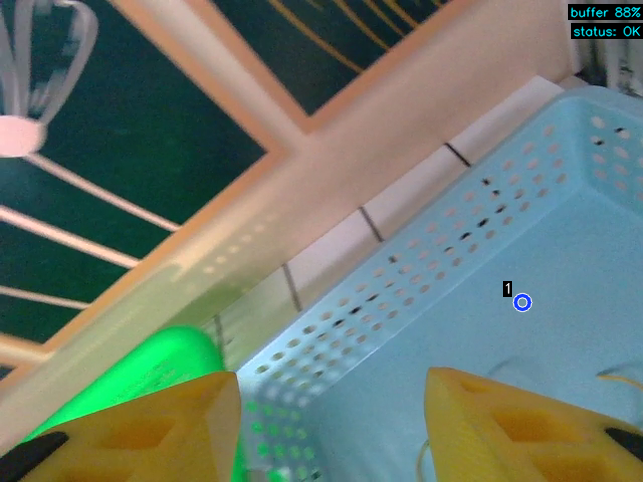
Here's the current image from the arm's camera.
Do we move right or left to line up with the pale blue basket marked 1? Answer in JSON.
{"value": "right"}

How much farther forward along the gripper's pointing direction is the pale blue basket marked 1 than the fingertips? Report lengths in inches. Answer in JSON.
{"value_in": 5.8}

